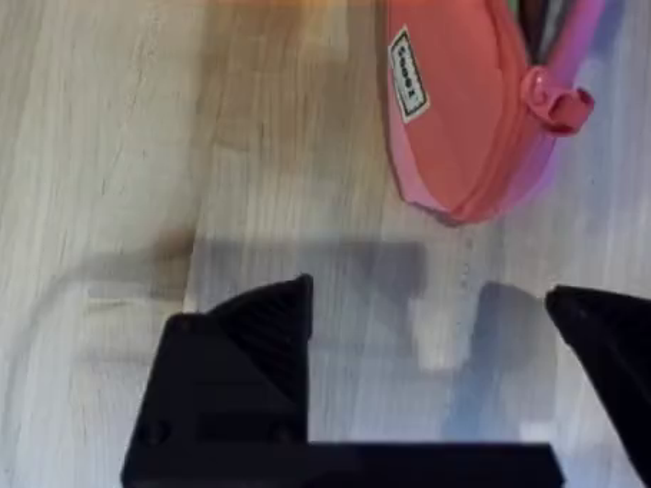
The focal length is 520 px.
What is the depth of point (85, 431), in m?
0.246
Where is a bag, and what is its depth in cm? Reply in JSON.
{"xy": [485, 102], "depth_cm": 19.6}
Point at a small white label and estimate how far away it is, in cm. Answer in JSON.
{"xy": [407, 73], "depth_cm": 23.5}
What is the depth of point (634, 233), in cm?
27.9
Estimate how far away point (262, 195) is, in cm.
26.2
